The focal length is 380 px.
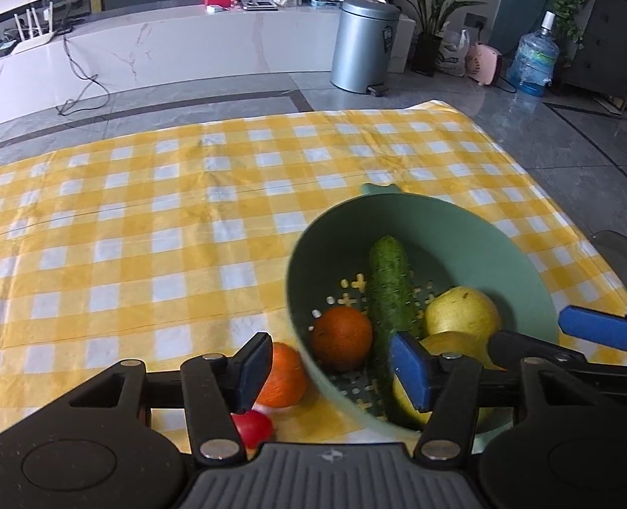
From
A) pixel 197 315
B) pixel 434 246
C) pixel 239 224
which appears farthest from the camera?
pixel 239 224

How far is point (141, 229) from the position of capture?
346 millimetres

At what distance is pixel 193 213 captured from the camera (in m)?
0.37

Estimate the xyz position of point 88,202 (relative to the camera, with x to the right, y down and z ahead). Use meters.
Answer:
(-0.253, -0.058, 0.365)

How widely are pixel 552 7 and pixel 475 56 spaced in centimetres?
88.2

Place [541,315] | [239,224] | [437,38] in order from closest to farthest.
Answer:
[541,315]
[239,224]
[437,38]

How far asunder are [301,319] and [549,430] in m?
0.19

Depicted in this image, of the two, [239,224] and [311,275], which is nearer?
[311,275]

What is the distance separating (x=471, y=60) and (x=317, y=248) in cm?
207.9

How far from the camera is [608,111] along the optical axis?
2.23 meters

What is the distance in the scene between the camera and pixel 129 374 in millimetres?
87

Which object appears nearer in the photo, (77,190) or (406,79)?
(77,190)

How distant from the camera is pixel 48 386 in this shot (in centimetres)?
22.9

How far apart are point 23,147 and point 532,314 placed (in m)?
1.60

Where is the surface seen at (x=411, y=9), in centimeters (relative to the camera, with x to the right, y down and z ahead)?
(50.7, -130.6, 164.7)

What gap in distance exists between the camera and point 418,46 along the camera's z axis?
5.545ft

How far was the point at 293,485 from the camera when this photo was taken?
0.165 ft

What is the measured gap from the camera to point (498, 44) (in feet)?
6.52

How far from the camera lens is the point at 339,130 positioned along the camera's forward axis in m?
0.50

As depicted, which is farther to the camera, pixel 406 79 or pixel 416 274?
pixel 406 79

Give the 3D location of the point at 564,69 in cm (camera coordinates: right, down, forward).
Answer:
(169.0, -126.0, 190.2)

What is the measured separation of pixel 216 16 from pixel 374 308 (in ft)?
4.92

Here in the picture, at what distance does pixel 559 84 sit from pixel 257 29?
2.06m
